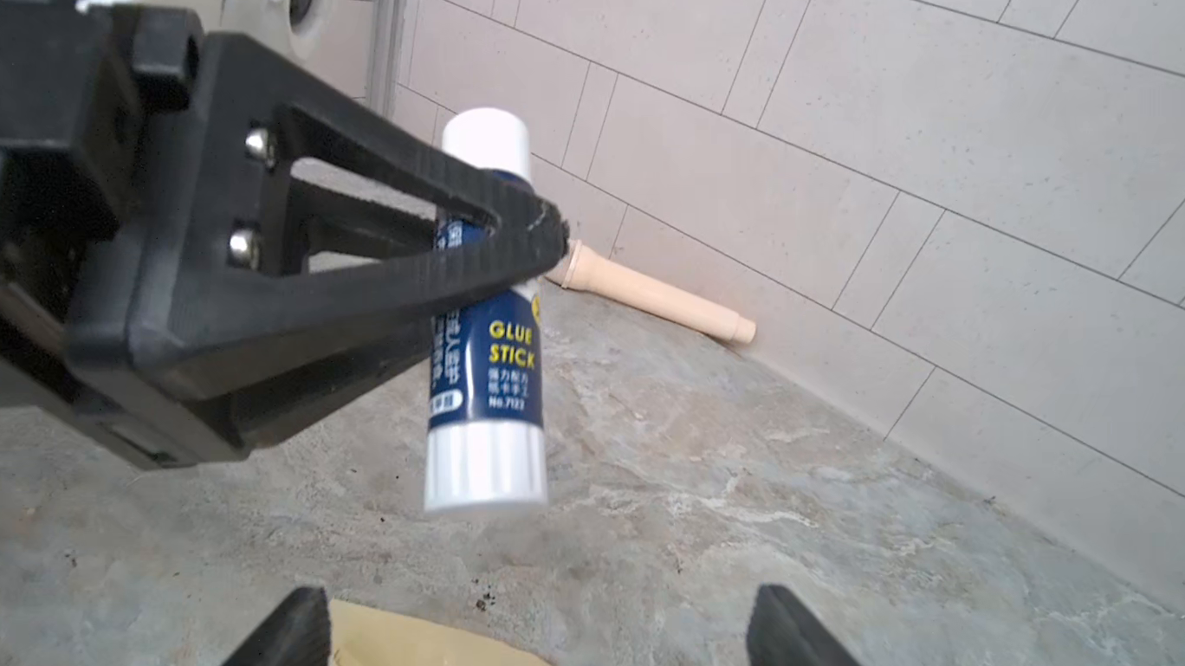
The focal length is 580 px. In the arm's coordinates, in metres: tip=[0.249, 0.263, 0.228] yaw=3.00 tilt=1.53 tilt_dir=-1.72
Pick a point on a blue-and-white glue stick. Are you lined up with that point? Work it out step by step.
Blue-and-white glue stick: pixel (488, 359)
Spot straight below the gripper: below the picture
Offset right in the picture: about -0.011 m
Offset up in the picture: about 0.041 m
Picture right, in the arm's axes = (cos(yaw), sin(yaw)) = (cos(3.00), sin(3.00)) = (-0.990, 0.141)
Picture up, in the arm's axes = (-sin(yaw), cos(yaw)) = (-0.141, -0.990)
Move = offset right * picture right + offset up * picture up = -0.011 * (-0.990, 0.141) + 0.041 * (-0.141, -0.990) = (0.005, -0.042) m
New position = tip + move = (0.249, 0.263) + (0.005, -0.042) = (0.254, 0.221) m
Length of the move = sqrt(0.005^2 + (-0.042)^2) = 0.042 m
Lined up (within 0.02 m)? 0.042 >= 0.02, so no
